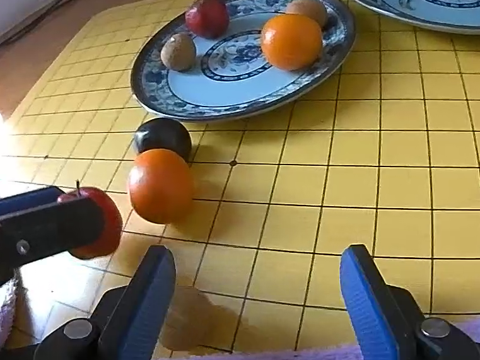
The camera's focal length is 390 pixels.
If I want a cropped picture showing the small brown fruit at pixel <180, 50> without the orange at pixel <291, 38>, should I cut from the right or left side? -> right
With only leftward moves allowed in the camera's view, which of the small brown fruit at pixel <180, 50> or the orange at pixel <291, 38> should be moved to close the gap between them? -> the orange
